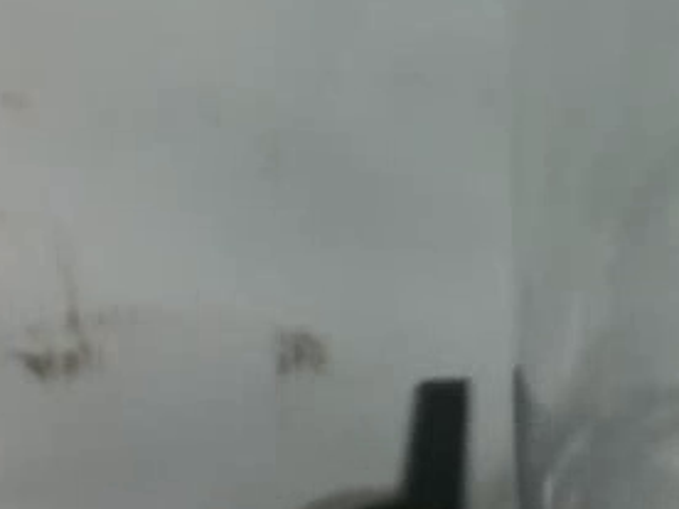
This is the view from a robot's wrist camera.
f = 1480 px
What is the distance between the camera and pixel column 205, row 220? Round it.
It's roughly 9 inches from the lens.
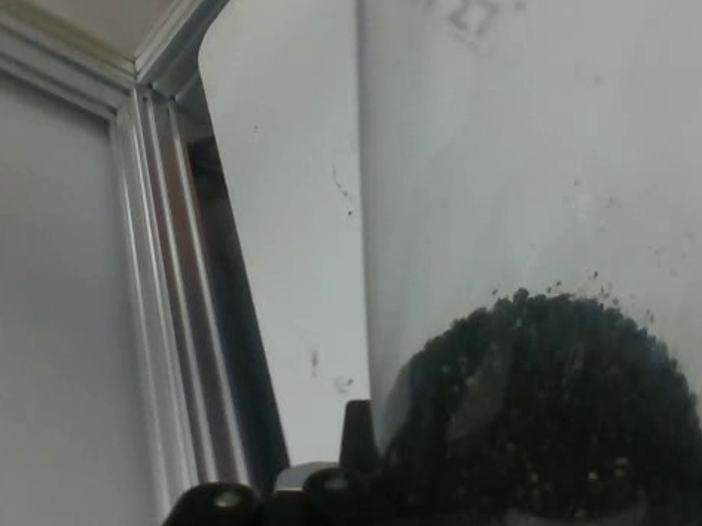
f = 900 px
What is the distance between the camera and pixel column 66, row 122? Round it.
It's roughly 36 inches from the lens.
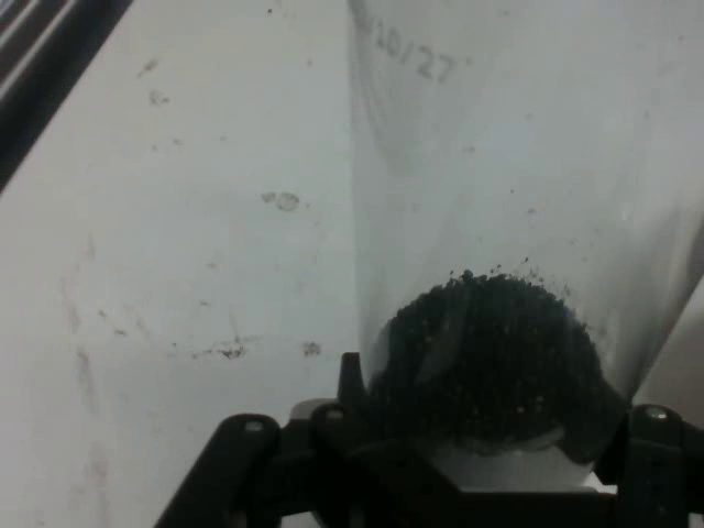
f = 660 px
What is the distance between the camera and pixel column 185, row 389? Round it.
It's roughly 11 inches from the lens.
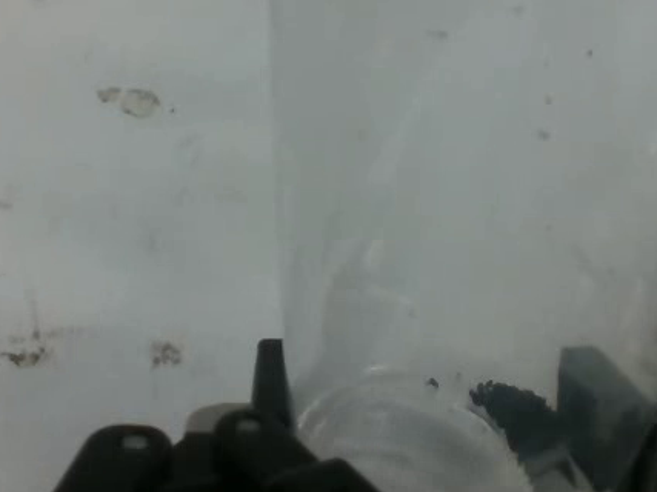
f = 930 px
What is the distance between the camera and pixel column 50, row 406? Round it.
It's roughly 9 inches from the lens.
